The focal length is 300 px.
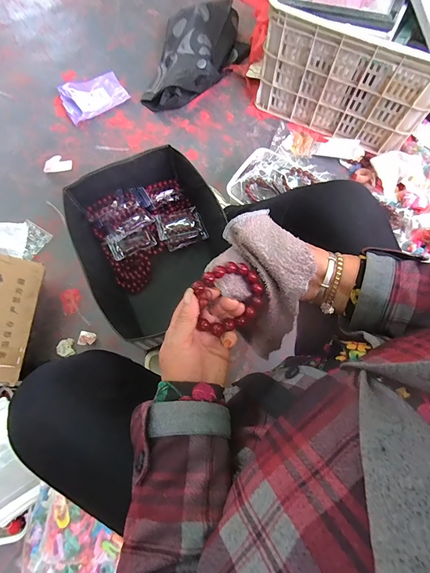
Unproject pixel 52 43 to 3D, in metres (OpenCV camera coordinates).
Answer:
(-0.599, -0.897, 1.125)

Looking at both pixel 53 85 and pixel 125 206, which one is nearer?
pixel 125 206

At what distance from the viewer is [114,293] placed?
0.748m

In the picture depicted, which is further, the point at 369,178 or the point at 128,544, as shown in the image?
the point at 369,178

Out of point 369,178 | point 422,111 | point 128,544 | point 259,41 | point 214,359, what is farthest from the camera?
point 259,41

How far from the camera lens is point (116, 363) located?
1.386 feet

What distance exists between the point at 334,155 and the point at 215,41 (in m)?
0.570

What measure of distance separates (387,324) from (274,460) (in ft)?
0.664

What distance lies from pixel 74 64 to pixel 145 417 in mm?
1291

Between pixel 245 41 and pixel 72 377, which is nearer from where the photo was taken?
pixel 72 377

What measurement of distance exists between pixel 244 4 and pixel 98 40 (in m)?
0.585

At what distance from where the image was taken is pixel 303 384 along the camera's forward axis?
300mm

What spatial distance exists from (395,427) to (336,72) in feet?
3.055

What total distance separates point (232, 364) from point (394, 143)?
81.5cm

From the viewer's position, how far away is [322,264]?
0.339m

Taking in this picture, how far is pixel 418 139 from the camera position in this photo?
973mm

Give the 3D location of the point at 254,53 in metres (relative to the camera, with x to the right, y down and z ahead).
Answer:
(0.137, -0.816, 1.067)

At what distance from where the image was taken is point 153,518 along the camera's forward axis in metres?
0.253

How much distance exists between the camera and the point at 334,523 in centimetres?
16.4

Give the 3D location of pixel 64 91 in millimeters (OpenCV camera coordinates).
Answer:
(-485, -631, 982)

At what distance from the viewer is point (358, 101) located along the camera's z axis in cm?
85.3

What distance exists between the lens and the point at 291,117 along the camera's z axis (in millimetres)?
1004

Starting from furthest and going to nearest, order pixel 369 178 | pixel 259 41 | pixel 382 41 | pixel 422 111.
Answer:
1. pixel 259 41
2. pixel 369 178
3. pixel 422 111
4. pixel 382 41
